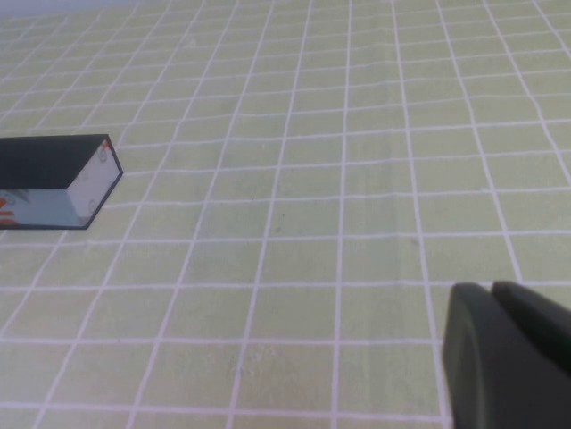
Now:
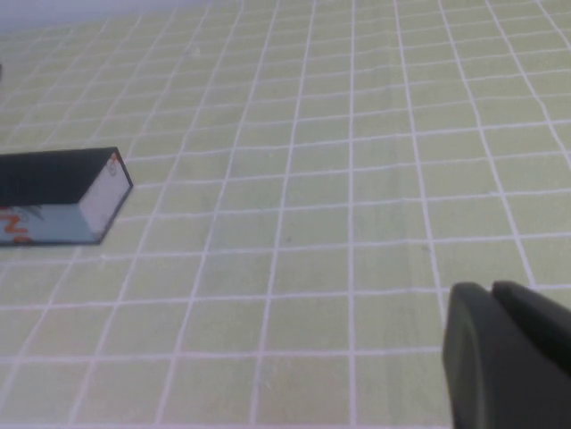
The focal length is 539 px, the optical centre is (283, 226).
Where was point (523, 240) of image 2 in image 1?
[512, 237]
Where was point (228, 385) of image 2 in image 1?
[211, 372]
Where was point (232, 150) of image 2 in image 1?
[224, 140]
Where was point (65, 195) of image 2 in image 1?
[54, 180]
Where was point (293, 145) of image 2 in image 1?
[287, 137]
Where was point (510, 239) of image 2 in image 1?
[499, 235]
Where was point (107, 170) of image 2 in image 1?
[97, 156]
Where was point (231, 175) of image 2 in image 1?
[222, 165]
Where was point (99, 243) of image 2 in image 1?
[86, 228]
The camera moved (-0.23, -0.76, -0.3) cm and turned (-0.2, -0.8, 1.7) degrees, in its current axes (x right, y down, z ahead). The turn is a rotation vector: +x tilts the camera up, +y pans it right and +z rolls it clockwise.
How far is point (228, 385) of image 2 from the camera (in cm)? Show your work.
Same point in image 1: (211, 372)
Lens distortion: small
With the camera's turn undone = (211, 372) rotated by (0.2, 0.8, -1.7) degrees = (223, 372)
Disparity in y = 372 − 385 = -13 px
Pixels from centre = 372 − 226 = 146 px
Depth = (focal length × move down − pixels from centre × move ahead) / disparity = (539 × (-0.76) − 146 × (-0.3)) / (-13) = (-409.64 − (-43.8)) / (-13) = -365.84 / (-13) = 28.1 cm
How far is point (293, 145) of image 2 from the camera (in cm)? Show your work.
Same point in image 1: (287, 137)
Lens distortion: small
With the camera's turn undone = (287, 137) rotated by (0.2, 0.8, -1.7) degrees = (292, 135)
Disparity in y = 135 − 145 = -10 px
Pixels from centre = 135 − 226 = -91 px
Depth = (focal length × move down − pixels from centre × move ahead) / disparity = (539 × (-0.76) − (-91) × (-0.3)) / (-10) = (-409.64 − 27.3) / (-10) = -436.94 / (-10) = 43.7 cm
